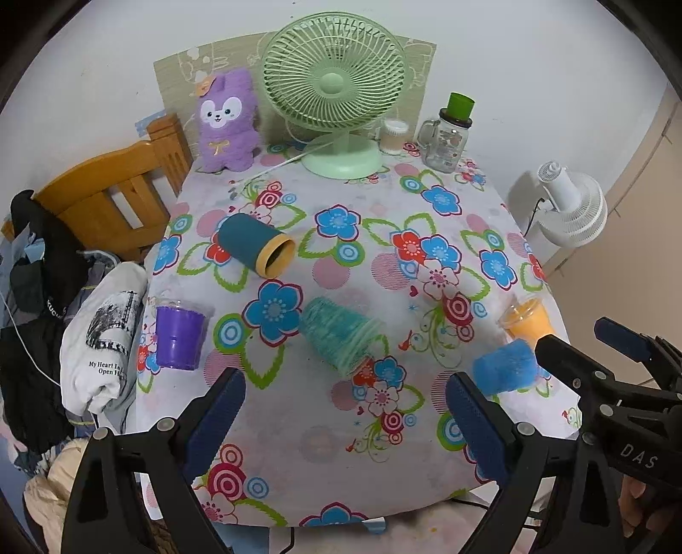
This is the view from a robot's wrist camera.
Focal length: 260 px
<question>Estimate the camera's range to the spot at 434,157. (Unit: cm)</question>
<answer>approximately 49.3 cm</answer>
<question>Estimate the camera's range to the spot at 196,286. (Unit: cm)</question>
<answer>approximately 35.3 cm</answer>
<question>Estimate the camera's range to the spot at 274,324. (Unit: cm)</question>
<answer>approximately 33.5 cm</answer>
<question>Estimate the camera's range to the spot at 544,266. (Unit: cm)</question>
<answer>approximately 120.5 cm</answer>
<question>Estimate the camera's range to the spot at 296,378. (Unit: cm)</question>
<answer>approximately 30.5 cm</answer>
<question>Estimate the camera's range to the spot at 521,291. (Unit: cm)</question>
<answer>approximately 38.6 cm</answer>
<question>distance from camera to the spot at 373,416 in cm?</question>
<answer>approximately 28.9 cm</answer>
